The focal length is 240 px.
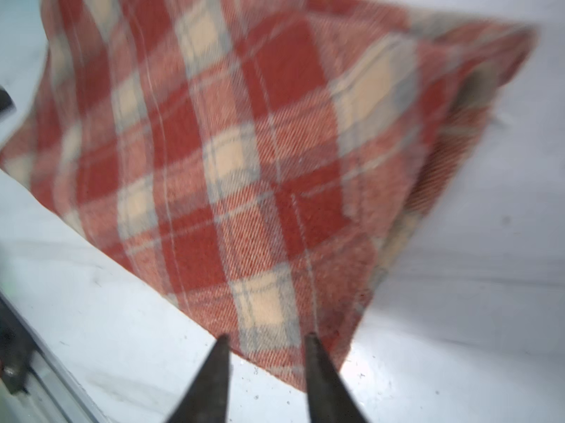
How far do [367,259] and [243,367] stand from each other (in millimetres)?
122

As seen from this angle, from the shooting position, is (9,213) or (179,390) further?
(9,213)

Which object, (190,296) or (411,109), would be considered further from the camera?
(190,296)

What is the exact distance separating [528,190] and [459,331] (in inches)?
2.96

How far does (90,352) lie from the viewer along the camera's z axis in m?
0.234

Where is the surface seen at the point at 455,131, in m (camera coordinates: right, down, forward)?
(0.081, -0.035, 0.117)

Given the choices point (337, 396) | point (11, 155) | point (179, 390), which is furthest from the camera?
point (11, 155)

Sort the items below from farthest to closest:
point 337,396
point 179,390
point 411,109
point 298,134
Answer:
point 179,390
point 298,134
point 411,109
point 337,396

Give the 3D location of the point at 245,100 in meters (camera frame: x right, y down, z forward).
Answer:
(-0.025, -0.070, 0.158)

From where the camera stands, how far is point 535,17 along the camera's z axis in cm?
12.7

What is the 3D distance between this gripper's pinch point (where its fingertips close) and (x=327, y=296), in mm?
47

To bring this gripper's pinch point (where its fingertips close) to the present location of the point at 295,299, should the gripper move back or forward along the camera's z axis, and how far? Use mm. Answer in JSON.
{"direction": "forward", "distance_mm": 41}

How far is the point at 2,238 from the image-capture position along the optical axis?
0.306 m

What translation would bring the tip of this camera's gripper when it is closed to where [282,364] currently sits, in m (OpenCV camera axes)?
(0.005, 0.031, 0.041)

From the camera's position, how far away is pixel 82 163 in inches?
8.97

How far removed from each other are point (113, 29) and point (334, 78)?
22.4 centimetres

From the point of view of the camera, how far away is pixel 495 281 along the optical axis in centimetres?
12.9

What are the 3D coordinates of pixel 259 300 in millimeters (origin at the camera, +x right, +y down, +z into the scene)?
(-15, 51, 144)

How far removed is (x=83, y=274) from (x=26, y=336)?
131 mm

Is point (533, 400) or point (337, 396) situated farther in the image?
point (533, 400)

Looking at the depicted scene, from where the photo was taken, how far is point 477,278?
0.430ft

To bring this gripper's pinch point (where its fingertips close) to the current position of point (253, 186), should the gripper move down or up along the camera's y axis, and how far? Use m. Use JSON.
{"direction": "up", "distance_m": 0.065}

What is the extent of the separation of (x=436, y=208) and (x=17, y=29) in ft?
1.805

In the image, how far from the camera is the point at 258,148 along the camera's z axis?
15.3cm

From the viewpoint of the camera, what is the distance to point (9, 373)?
0.895 feet

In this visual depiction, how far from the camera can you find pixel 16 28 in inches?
12.26

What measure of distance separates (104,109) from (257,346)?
9.83 inches
